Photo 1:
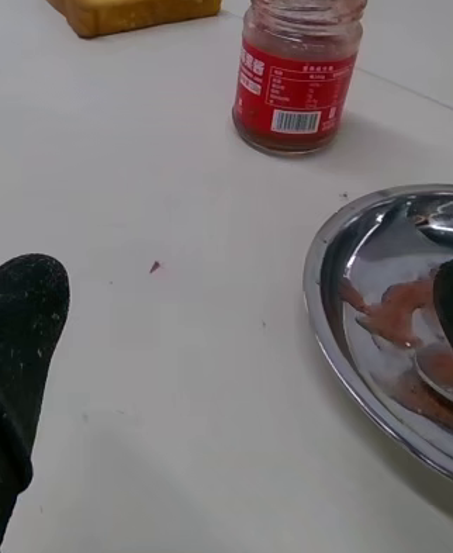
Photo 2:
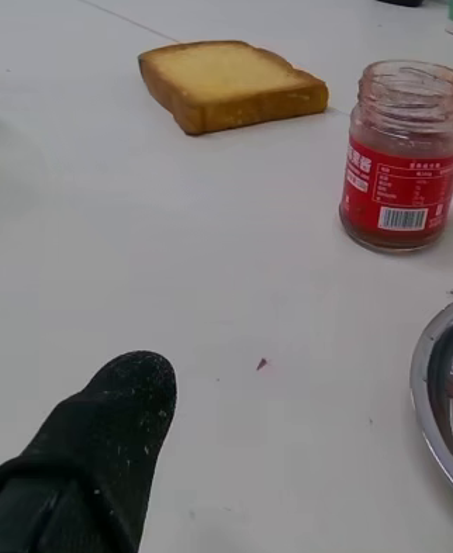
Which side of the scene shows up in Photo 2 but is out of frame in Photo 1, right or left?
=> left
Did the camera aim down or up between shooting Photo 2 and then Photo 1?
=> down
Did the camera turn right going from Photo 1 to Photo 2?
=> no
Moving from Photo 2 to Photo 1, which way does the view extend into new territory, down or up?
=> down
